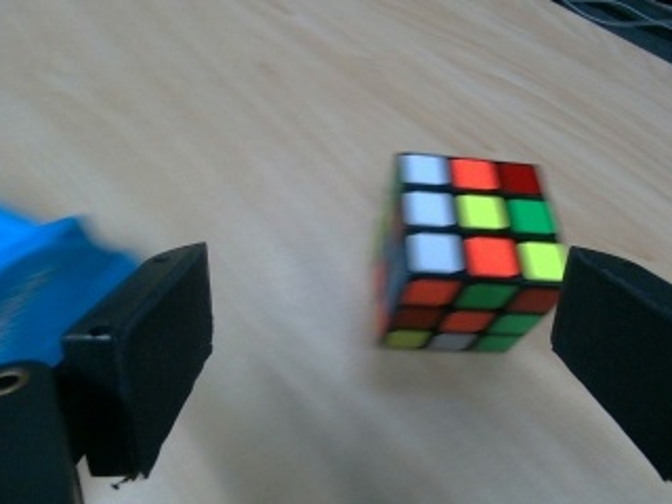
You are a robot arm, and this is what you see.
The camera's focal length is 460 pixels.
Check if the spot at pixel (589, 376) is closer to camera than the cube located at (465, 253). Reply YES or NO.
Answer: YES.
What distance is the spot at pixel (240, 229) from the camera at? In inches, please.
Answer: Approximately 8.4 in.
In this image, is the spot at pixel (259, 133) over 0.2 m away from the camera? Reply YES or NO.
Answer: YES.
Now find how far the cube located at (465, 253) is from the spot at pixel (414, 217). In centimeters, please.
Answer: Approximately 2.0 cm.
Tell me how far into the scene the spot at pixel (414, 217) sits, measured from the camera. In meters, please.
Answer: Approximately 0.154 m.
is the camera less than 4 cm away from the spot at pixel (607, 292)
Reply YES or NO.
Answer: NO.
